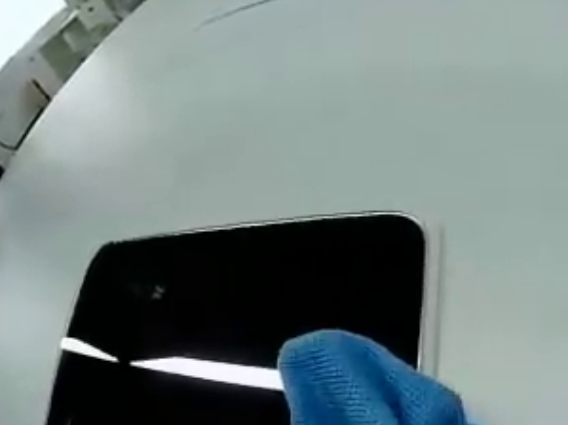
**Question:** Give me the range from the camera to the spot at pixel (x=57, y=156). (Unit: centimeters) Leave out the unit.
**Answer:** 44.1

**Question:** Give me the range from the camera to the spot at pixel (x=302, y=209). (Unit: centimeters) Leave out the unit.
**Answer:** 19.4

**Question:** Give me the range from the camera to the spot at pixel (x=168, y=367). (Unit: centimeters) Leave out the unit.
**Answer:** 17.4

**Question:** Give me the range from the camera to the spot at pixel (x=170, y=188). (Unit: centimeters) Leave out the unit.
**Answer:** 26.1

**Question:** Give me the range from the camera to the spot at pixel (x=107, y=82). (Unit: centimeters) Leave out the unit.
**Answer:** 52.2

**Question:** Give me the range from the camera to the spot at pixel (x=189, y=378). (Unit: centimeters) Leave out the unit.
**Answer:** 16.5

